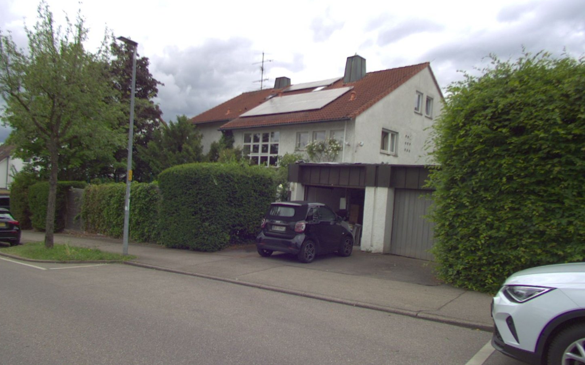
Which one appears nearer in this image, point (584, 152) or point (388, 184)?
point (584, 152)

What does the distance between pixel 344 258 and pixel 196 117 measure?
20.8m

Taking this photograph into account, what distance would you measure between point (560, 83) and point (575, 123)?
86 centimetres

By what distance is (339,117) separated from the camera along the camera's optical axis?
1815 cm

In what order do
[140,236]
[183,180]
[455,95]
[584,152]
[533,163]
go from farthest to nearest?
[140,236] > [183,180] > [455,95] > [533,163] > [584,152]

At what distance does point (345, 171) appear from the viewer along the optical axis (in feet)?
45.8

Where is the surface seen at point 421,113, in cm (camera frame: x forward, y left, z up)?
(2295, -700, 369)

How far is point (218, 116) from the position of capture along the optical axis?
2724 centimetres

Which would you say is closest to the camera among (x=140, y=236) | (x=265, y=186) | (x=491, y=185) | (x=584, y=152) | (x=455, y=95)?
(x=584, y=152)

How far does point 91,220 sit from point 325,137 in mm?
11212

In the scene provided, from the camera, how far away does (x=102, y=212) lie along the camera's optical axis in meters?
17.0

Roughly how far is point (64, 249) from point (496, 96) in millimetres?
13921

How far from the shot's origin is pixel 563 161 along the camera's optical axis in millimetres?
6913

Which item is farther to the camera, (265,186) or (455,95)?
(265,186)

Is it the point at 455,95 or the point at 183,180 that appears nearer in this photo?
the point at 455,95

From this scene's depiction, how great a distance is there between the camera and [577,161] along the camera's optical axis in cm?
686

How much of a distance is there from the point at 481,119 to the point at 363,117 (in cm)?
1046

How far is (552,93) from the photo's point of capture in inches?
283

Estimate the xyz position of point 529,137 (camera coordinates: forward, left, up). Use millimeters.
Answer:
(7285, -4003, 746)

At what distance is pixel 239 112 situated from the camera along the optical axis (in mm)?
25801

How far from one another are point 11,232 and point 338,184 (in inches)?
472

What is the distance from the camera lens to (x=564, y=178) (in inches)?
275

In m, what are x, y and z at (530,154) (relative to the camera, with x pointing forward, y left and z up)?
(7.35, -4.06, 0.47)
